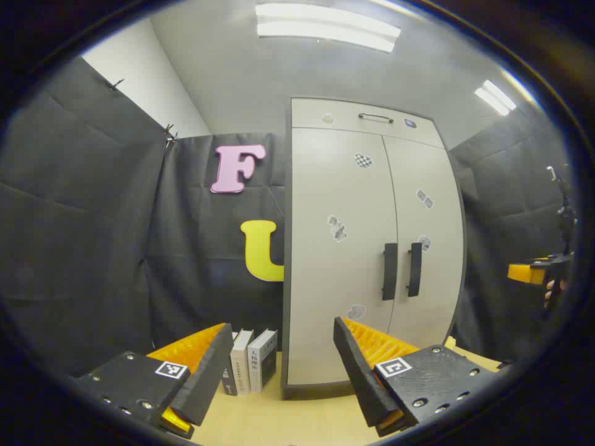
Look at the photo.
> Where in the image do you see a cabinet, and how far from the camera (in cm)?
(347, 248), 45 cm
